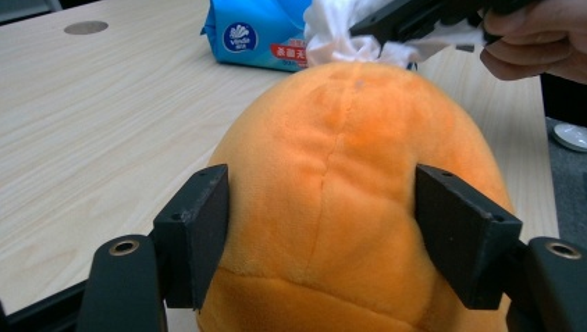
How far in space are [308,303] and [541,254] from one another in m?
0.053

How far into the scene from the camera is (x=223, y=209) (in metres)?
0.088

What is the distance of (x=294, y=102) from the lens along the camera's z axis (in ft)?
0.327

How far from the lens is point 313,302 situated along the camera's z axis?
8.0 centimetres

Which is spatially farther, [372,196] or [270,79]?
[270,79]

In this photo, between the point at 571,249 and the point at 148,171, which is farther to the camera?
the point at 148,171

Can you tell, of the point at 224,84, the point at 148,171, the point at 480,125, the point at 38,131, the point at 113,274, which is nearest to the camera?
the point at 113,274

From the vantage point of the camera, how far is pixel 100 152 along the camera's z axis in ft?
0.712

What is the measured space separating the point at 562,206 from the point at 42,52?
146.0 cm

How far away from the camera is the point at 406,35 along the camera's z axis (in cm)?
14.7

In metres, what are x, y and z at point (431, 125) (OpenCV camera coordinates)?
(0.045, -0.013, 0.098)

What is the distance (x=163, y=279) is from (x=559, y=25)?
20.5 centimetres

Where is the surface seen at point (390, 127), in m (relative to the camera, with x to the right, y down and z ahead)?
(0.030, -0.012, 0.093)

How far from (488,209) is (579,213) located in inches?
53.93

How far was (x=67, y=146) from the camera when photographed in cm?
22.0

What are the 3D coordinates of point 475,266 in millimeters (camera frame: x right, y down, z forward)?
(42, 23, 69)

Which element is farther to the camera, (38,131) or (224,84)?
(224,84)

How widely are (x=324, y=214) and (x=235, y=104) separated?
0.206 metres

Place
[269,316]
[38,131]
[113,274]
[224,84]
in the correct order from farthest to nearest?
[224,84] > [38,131] > [269,316] > [113,274]

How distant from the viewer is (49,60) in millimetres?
315

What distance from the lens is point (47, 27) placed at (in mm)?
380

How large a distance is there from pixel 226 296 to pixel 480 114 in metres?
0.281

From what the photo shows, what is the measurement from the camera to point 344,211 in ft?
0.273
